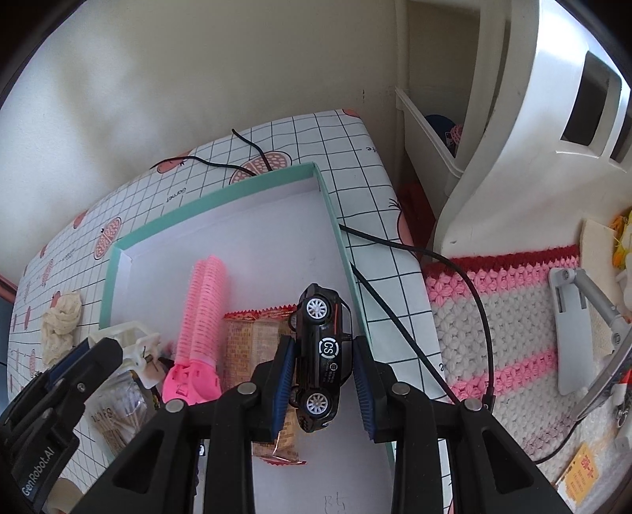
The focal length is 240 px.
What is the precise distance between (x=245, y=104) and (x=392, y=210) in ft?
0.978

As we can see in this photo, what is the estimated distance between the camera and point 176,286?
0.184 meters

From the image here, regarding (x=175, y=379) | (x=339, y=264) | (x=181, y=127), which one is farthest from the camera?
(x=181, y=127)

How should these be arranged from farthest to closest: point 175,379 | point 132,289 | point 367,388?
1. point 132,289
2. point 175,379
3. point 367,388

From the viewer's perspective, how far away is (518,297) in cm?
14.5

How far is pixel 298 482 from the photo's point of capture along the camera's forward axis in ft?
0.374

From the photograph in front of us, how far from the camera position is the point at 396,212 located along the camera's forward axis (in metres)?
0.185

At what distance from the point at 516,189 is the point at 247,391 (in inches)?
6.27

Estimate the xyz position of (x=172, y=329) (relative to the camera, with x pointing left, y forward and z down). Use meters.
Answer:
(0.121, 0.168, 0.040)

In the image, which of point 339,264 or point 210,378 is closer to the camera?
point 210,378

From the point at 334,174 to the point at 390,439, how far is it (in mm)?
210

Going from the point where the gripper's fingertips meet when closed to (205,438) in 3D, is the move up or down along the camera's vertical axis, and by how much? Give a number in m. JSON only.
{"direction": "down", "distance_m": 0.017}

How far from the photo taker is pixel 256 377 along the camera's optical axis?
3.43 inches

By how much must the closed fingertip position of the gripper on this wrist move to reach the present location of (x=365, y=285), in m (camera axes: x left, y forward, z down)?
(-0.029, 0.033, -0.033)

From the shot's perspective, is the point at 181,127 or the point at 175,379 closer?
the point at 175,379

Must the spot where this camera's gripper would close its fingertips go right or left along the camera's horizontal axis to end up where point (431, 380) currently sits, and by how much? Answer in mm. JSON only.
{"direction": "right", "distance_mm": 68}

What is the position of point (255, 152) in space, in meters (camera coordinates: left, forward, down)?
(0.076, 0.250, -0.149)

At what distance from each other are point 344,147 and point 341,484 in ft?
0.953

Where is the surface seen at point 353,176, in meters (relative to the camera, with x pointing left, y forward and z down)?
(-0.030, 0.208, -0.095)

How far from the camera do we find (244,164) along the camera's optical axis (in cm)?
24.1

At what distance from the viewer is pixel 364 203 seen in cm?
19.2

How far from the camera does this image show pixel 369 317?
0.505 ft

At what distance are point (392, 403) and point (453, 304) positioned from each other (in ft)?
0.350

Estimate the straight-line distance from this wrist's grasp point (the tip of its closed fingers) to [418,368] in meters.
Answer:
0.063

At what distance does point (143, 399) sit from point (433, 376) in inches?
7.65

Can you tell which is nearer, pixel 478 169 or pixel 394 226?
pixel 478 169

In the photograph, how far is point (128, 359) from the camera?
0.370ft
